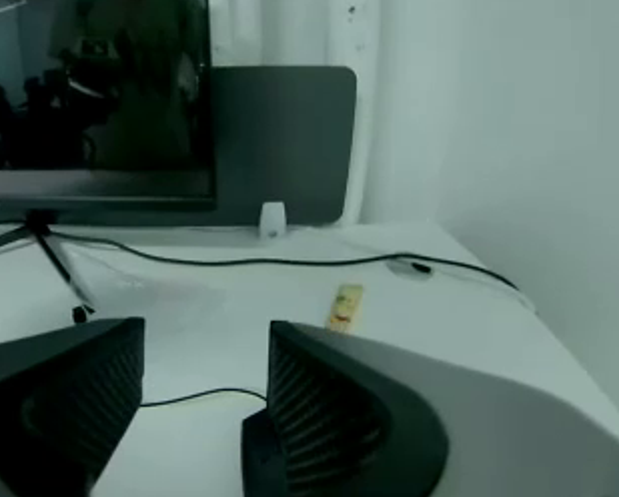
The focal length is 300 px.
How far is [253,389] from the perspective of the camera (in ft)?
0.889

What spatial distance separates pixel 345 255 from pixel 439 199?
0.777 feet

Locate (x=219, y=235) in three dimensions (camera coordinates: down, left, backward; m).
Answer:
(-0.017, 0.137, -0.459)

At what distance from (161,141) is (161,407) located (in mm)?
250

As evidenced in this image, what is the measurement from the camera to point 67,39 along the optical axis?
176 millimetres

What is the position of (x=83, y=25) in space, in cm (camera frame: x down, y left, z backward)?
(-20.4, 19.9, -17.4)

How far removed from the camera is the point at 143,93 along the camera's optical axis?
22.9 centimetres

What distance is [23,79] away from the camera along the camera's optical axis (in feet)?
0.594

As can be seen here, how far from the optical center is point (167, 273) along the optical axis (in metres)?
0.369

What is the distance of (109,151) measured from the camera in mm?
251

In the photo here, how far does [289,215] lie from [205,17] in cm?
31.0

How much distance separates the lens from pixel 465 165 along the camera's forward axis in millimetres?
504

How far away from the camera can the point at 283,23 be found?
1.332ft

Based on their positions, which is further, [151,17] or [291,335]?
[151,17]

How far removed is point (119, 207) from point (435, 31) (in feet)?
1.835

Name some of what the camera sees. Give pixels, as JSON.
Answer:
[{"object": "black cable", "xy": [201, 393]}]

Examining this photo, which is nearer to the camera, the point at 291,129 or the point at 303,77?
the point at 303,77

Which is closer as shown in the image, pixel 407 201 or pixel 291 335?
pixel 291 335
